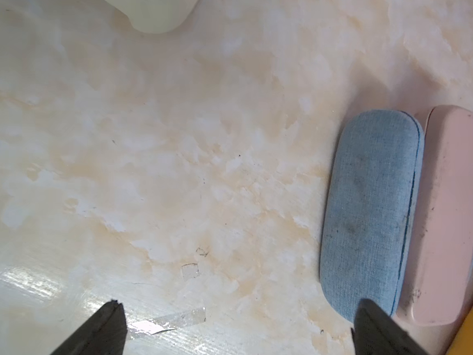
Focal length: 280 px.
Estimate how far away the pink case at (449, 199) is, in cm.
19.9
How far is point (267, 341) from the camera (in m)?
0.230
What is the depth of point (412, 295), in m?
0.202
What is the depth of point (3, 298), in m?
0.162
